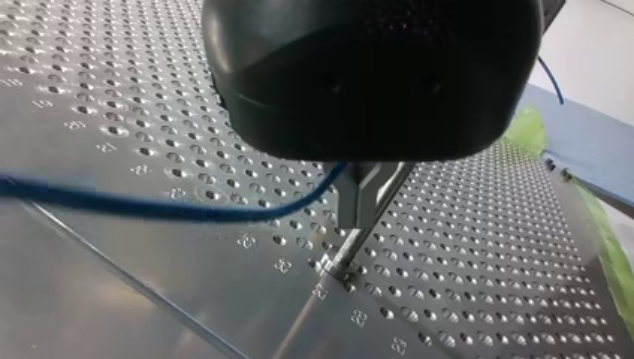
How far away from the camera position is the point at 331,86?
0.078 meters

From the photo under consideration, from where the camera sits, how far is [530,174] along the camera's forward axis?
605mm

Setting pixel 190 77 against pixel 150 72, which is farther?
pixel 190 77

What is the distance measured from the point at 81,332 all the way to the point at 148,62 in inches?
9.35

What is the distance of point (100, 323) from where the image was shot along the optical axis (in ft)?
0.451

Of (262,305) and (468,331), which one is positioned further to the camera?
(468,331)

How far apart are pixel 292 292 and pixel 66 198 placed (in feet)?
0.313

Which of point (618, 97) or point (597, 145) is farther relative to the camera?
point (618, 97)

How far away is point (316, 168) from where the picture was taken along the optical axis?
11.99 inches

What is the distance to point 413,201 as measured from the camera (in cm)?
33.6

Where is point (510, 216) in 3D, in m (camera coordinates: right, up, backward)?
(0.171, -0.020, -0.414)

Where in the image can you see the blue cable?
(172, 208)

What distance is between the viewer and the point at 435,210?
1.134ft

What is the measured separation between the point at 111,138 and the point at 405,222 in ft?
0.598

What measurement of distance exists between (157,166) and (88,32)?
161mm

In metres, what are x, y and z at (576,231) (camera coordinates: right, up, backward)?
(0.266, -0.039, -0.478)

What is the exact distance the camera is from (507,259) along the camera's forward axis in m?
0.327

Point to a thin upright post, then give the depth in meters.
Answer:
(337, 261), 0.216 meters

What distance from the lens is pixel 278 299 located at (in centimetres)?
18.3
